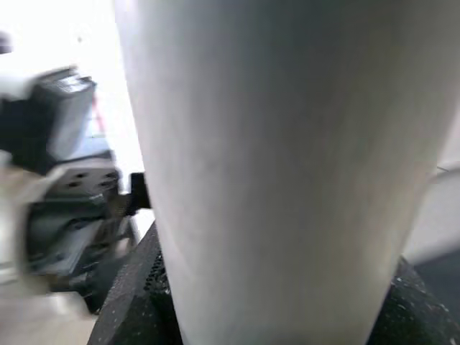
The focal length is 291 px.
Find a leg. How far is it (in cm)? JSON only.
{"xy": [280, 165], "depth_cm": 4.2}
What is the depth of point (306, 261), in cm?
5.0
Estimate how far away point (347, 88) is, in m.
0.038
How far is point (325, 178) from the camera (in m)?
0.043
